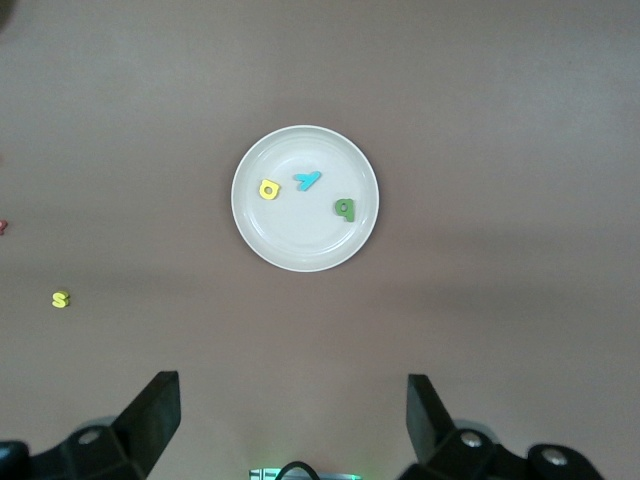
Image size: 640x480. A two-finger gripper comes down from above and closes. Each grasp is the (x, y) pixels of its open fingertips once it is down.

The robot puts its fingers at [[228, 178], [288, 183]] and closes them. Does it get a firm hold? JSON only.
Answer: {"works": true}

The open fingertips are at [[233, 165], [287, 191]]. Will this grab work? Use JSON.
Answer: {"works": true}

